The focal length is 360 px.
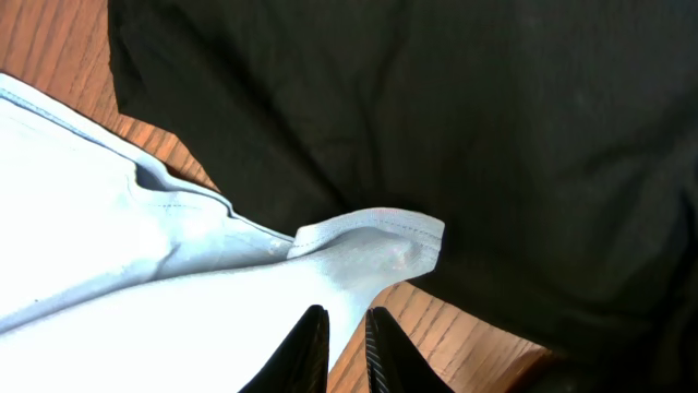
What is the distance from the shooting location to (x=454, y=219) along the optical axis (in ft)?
0.66

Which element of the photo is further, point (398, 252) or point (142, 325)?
point (142, 325)

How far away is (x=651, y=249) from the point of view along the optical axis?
0.640ft

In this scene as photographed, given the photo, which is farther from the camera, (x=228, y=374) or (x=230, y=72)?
(x=228, y=374)

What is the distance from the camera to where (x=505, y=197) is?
199 mm

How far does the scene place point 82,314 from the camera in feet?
0.72

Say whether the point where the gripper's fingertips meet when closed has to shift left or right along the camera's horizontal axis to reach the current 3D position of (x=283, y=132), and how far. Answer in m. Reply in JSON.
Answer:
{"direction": "left", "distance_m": 0.035}

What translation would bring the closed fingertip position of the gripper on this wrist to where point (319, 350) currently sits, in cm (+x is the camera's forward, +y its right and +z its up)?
(-1.1, -0.6, -0.2)

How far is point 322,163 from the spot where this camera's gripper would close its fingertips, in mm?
120

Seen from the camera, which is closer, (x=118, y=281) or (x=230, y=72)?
(x=230, y=72)

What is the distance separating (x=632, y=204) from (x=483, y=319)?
0.340ft

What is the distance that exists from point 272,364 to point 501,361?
20.3cm

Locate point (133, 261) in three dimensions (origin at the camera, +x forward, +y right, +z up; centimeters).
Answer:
(22.1, -13.4, -4.2)

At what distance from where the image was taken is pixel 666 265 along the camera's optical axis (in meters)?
0.20

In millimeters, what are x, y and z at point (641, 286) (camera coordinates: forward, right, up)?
(199, 168, -52)

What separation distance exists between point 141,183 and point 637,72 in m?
0.28

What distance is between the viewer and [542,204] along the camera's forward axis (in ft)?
0.65

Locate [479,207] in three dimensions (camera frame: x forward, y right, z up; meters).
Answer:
(0.201, 0.076, -0.007)

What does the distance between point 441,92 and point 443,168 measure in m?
0.04

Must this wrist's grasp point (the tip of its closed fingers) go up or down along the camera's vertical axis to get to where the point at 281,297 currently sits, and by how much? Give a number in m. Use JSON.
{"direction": "down", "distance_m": 0.025}

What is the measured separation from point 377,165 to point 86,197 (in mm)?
181

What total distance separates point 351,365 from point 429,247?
0.307ft

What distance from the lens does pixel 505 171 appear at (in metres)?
0.20

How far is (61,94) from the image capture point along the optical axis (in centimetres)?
20.9

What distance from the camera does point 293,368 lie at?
6.1 cm
